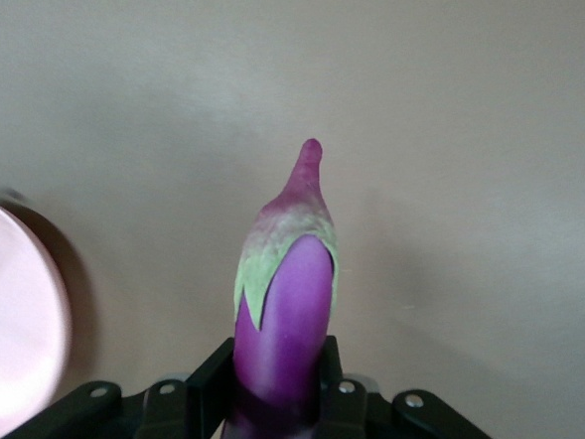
Q: what is distance of the eggplant at (280, 316) to the camera
(Unit: centimetres)
A: about 11.7 centimeters
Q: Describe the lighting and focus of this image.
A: Dim, uneven light; slightly soft focus
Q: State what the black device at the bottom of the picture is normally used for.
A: It is used for gripping and holding objects.
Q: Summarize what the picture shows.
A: A black gripper holds a purple toy-like eggplant with a green cap above a plain greyish surface, with part of a pale pink round object at the left edge.
Q: Which is more close to camera, the spot at pixel (449, 209) or the spot at pixel (147, 44)?
A: the spot at pixel (449, 209)
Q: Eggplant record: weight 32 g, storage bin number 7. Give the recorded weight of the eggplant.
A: 32 g
